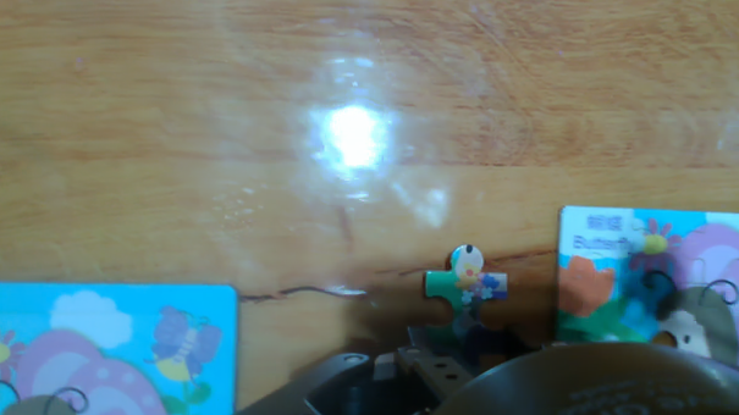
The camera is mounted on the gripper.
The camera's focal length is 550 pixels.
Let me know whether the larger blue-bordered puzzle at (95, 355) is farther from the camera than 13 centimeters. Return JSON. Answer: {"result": true}
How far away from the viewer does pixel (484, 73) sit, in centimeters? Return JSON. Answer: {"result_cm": 23.0}
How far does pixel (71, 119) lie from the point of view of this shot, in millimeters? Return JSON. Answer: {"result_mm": 227}
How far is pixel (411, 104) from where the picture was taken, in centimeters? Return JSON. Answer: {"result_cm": 23.0}
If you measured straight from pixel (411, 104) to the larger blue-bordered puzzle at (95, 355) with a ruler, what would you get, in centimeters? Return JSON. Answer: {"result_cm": 16.3}
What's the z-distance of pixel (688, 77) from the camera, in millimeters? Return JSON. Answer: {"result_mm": 232}
